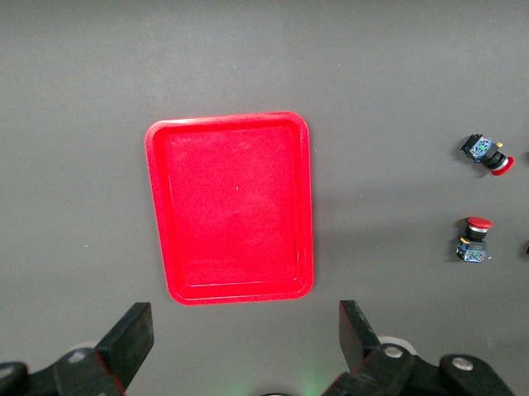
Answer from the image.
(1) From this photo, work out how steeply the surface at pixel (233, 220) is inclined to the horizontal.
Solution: around 0°
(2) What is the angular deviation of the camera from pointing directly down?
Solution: around 13°
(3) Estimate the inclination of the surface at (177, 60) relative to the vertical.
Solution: around 90°
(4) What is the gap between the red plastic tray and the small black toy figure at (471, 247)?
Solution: around 10.4 inches
